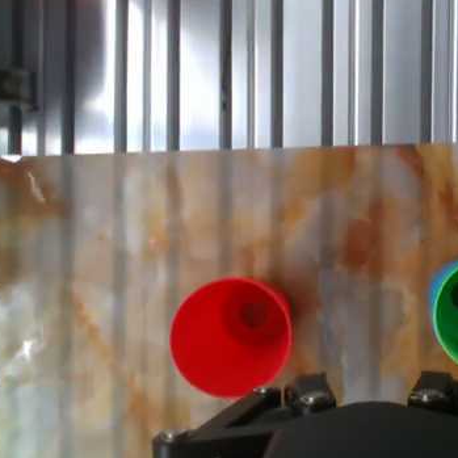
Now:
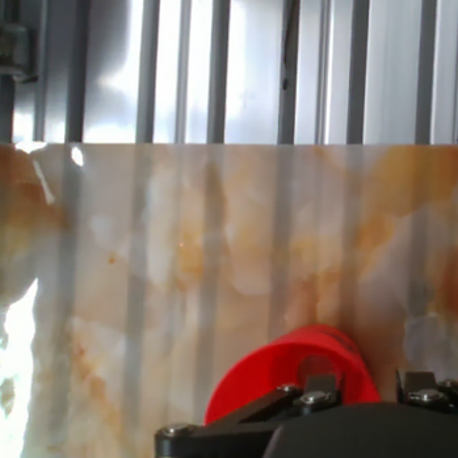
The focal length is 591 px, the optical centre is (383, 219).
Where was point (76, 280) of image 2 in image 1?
[75, 254]
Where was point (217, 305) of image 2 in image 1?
[179, 268]
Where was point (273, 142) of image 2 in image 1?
[216, 148]
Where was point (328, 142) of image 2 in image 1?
[257, 147]
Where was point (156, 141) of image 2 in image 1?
[129, 150]
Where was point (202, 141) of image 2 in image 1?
[163, 149]
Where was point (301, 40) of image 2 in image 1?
[233, 72]
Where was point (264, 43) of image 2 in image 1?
[206, 76]
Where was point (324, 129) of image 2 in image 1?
[254, 138]
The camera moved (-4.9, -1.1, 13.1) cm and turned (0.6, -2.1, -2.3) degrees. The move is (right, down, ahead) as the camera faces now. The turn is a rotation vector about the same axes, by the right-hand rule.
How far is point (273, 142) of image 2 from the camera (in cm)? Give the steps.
In image 1: (216, 148)
Lens distortion: small
Corrected for the turn = (216, 148) rotated by (-0.6, 2.1, 2.3) degrees = (242, 149)
Disparity in x = 242 - 273 = -31 px
Pixels from centre = 242 - 383 = -141 px
Depth = (focal length * move right - pixels from centre * move ahead) / disparity = (591 * (-4.9) - (-141) * 13.1) / (-31) = (-2895.9 - (-1847.1)) / (-31) = -1048.8 / (-31) = 33.8 cm
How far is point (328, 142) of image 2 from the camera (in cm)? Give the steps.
In image 1: (257, 147)
Lens distortion: small
Corrected for the turn = (257, 147) rotated by (-0.6, 2.1, 2.3) degrees = (282, 149)
Disparity in x = 282 - 328 = -46 px
Pixels from centre = 282 - 383 = -101 px
Depth = (focal length * move right - pixels from centre * move ahead) / disparity = (591 * (-4.9) - (-101) * 13.1) / (-46) = (-2895.9 - (-1323.1)) / (-46) = -1572.8 / (-46) = 34.2 cm
